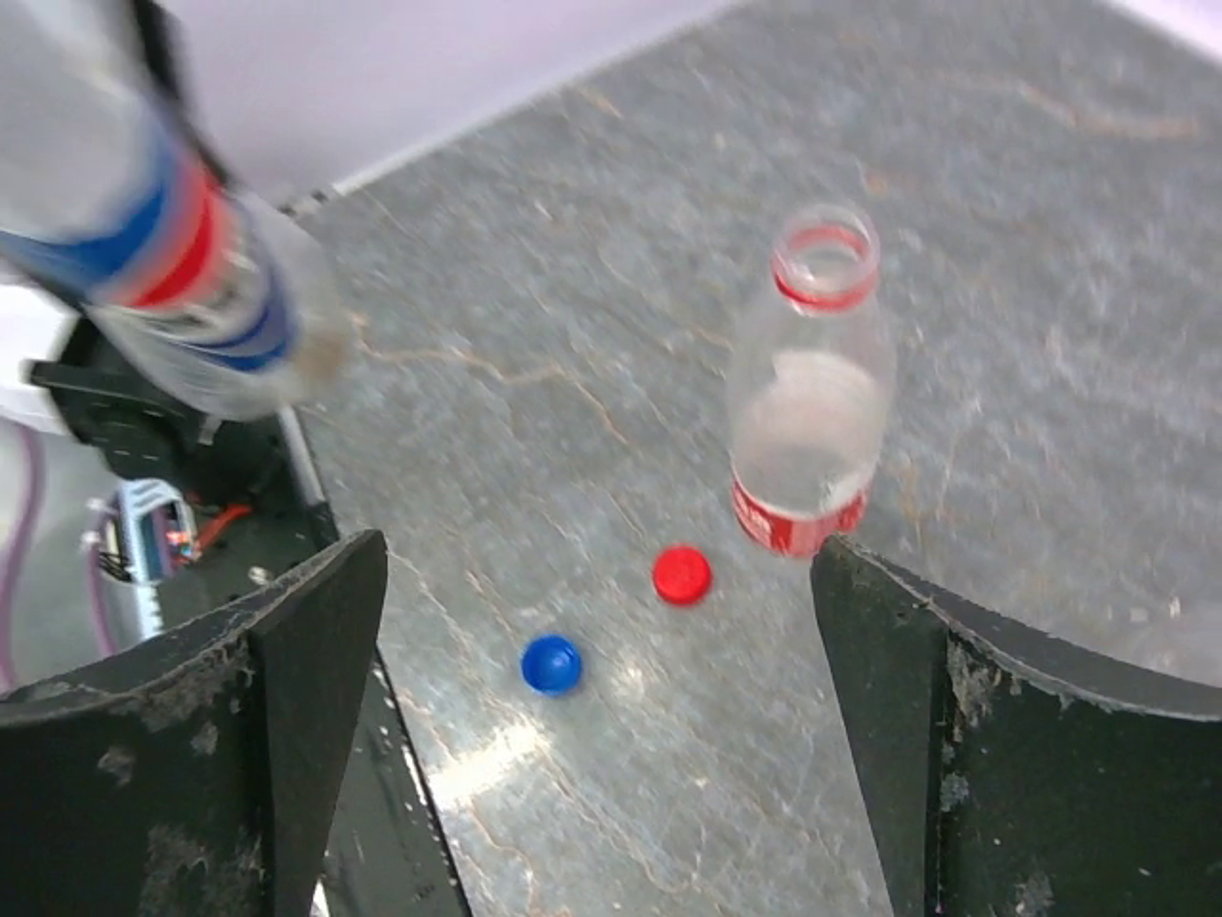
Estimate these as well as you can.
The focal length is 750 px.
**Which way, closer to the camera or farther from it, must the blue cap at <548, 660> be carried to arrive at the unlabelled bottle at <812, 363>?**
Closer

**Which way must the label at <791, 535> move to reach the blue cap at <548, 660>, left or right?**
Left

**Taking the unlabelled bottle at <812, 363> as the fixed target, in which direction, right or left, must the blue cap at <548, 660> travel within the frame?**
Right

